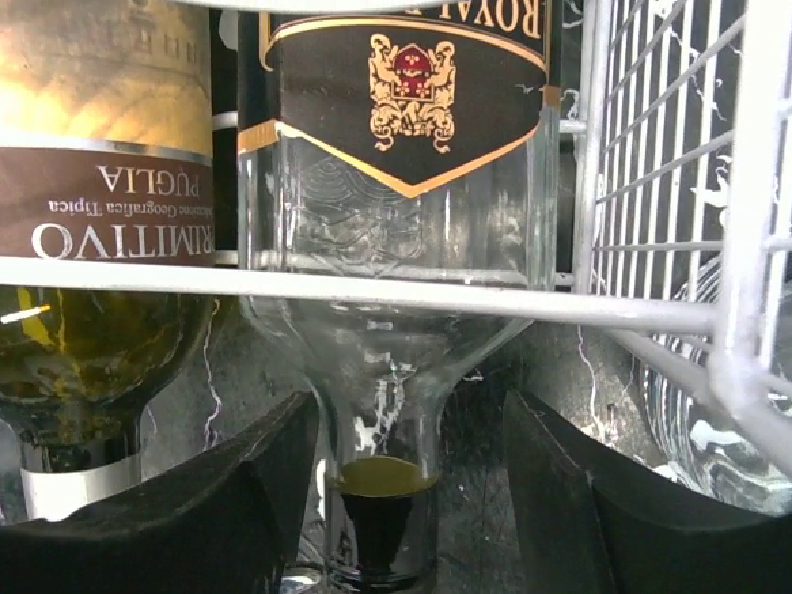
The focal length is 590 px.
Input: How far should I advance the hand so its fingertips are level with the bottle at (41, 101), in inches? Digits only.
Output: 1.2
Input: Relative to the gripper, how far over to the left or right is the bottle at (41, 101), in inches? Digits only. Use signs: + is left.
Output: 2.9
